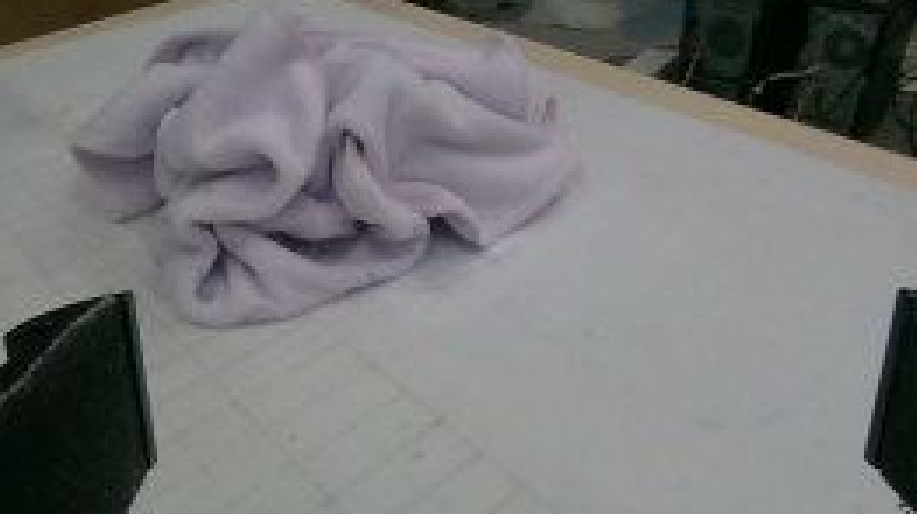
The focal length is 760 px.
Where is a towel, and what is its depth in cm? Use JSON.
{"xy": [316, 148], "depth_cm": 30.7}
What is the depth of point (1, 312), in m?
0.329
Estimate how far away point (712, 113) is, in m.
0.470
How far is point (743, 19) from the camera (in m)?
1.598
